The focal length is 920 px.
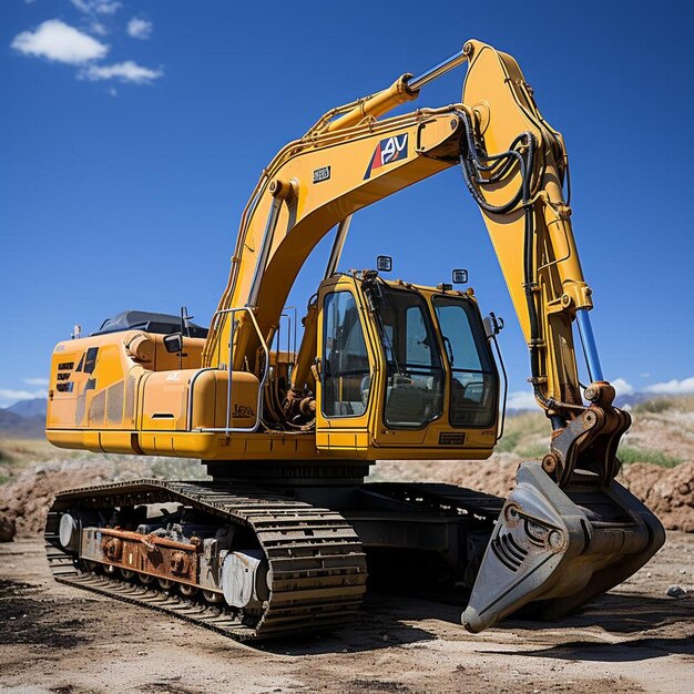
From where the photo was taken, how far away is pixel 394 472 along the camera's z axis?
1029 inches

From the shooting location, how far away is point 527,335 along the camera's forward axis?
7.44 m

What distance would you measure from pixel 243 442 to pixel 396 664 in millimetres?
2909

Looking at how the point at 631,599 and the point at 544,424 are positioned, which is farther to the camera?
the point at 544,424

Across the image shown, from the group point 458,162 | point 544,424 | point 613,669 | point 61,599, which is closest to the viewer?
point 613,669

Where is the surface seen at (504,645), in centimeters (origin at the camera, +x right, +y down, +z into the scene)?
(136, 257, 794)

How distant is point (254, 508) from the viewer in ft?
28.5

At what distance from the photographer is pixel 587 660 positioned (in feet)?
24.0

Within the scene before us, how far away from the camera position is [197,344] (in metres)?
11.3

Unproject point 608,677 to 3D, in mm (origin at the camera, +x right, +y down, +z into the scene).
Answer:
(1896, 2404, 6715)

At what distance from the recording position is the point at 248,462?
33.3 ft

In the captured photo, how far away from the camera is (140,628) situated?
877 centimetres

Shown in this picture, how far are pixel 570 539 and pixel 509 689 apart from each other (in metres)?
1.14

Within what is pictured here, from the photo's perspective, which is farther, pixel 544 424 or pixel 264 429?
pixel 544 424

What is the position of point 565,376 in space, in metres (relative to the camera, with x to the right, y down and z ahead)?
(1.69, 0.23, 7.14)

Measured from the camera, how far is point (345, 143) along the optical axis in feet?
30.6

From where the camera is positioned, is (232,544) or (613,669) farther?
(232,544)

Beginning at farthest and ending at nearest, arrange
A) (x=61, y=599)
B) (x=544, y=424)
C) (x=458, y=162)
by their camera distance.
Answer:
(x=544, y=424), (x=61, y=599), (x=458, y=162)

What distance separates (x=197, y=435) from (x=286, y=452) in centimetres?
95

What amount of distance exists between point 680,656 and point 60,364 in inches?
334

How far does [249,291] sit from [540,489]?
4.51 m

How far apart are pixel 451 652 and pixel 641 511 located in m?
1.99

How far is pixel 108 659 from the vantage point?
7492mm
